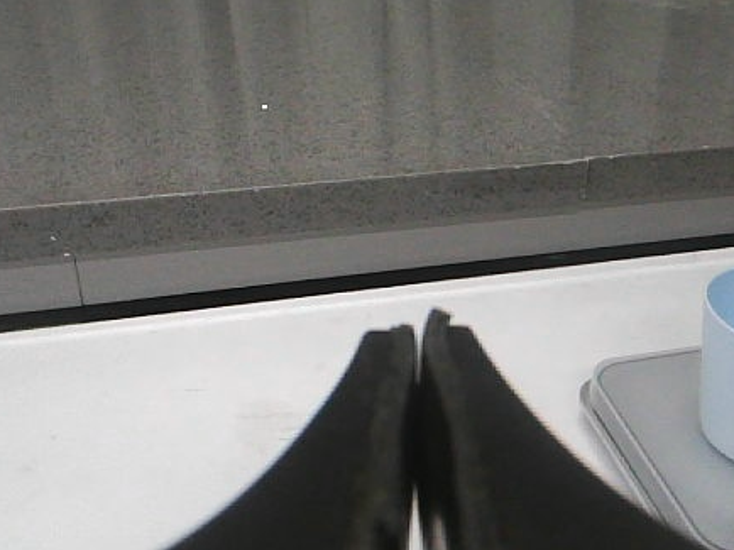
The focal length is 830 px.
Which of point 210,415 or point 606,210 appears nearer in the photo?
point 210,415

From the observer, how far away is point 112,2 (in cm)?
103.5

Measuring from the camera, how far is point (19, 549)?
452 mm

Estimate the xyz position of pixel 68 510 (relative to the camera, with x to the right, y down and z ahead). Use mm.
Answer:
(-158, 124, 472)

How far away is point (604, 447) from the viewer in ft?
1.607

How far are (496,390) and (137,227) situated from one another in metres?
0.510

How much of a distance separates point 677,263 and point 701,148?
0.097 m

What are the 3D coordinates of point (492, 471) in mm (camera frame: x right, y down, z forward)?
(12, 18, 80)

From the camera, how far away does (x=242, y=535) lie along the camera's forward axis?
7.1cm

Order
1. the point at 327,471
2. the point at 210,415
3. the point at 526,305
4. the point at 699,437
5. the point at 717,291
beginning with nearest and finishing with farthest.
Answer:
the point at 327,471
the point at 717,291
the point at 699,437
the point at 210,415
the point at 526,305

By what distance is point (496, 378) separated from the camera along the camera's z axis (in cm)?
10.4

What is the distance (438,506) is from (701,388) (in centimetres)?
37.6

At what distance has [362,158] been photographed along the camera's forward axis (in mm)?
614

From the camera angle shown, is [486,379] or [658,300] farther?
[658,300]

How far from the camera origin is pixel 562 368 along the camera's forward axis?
0.554m

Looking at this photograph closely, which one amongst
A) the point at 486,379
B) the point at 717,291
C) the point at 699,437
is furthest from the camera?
the point at 699,437

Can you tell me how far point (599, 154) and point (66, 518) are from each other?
421 mm

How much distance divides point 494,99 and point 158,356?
1.170 feet

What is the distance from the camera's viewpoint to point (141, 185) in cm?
58.4

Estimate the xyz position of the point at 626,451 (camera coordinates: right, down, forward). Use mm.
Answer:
(138, 93, 448)

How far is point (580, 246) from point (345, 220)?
19.8cm

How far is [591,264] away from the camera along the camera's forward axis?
2.172 feet

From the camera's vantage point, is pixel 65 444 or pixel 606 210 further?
pixel 606 210
